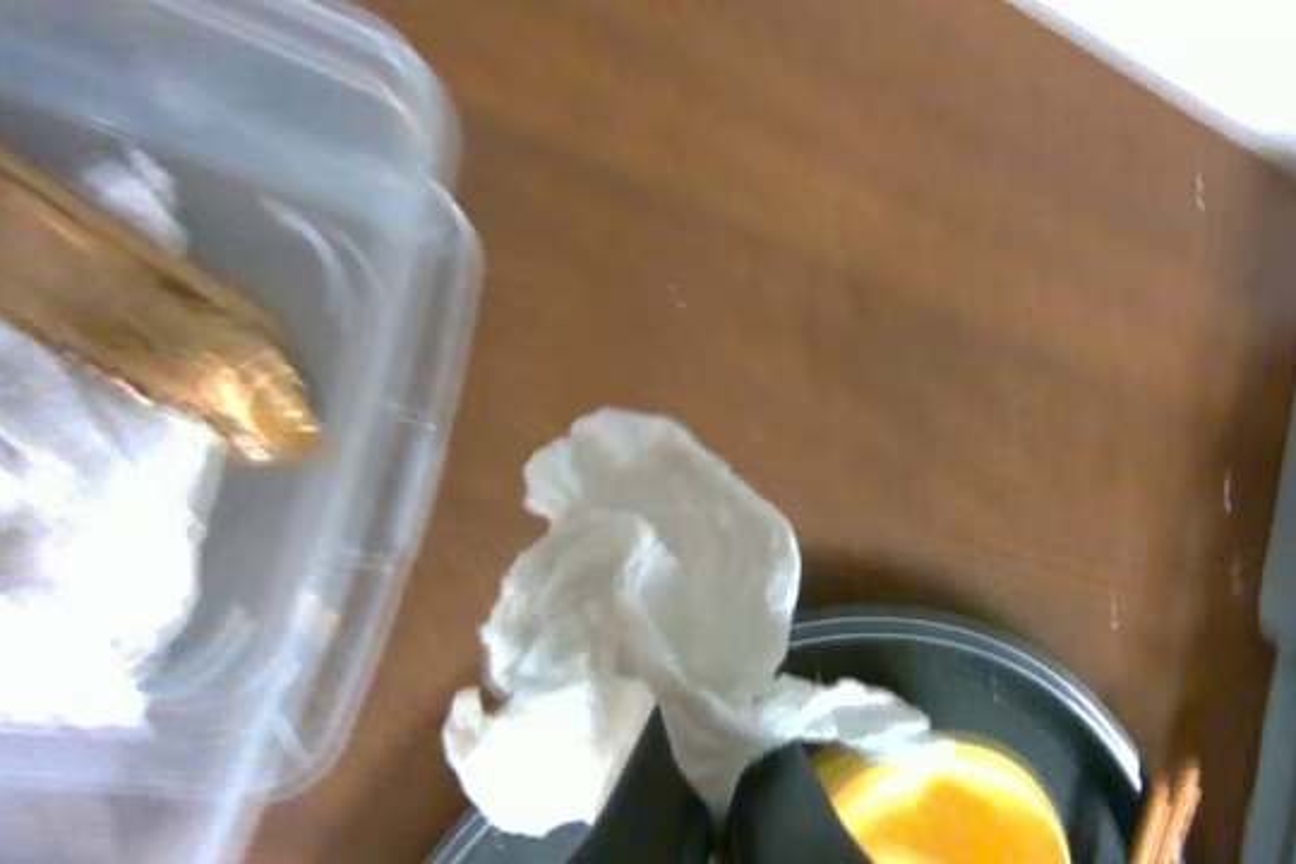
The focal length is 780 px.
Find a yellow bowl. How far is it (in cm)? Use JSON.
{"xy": [951, 805], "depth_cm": 27.0}
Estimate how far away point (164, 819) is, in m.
0.224
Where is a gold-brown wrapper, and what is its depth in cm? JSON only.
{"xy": [114, 301], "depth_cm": 19.8}
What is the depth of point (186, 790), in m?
0.226
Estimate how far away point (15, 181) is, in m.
0.196
